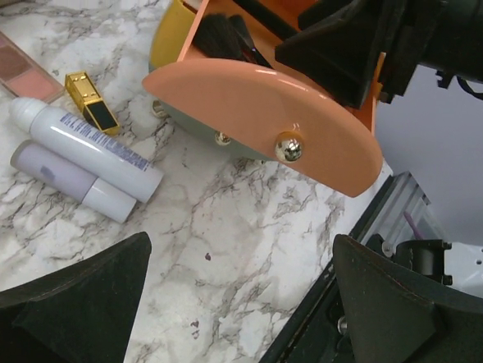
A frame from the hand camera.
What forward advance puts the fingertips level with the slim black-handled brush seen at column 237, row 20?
around 203 millimeters
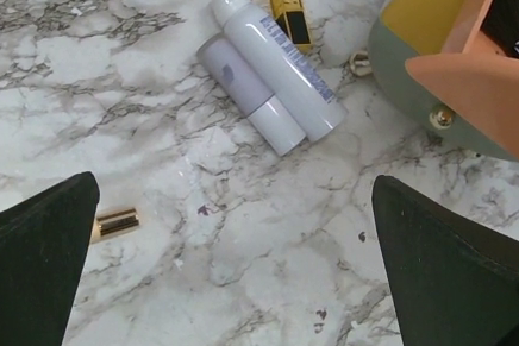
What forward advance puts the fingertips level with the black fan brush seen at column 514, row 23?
around 154 millimeters
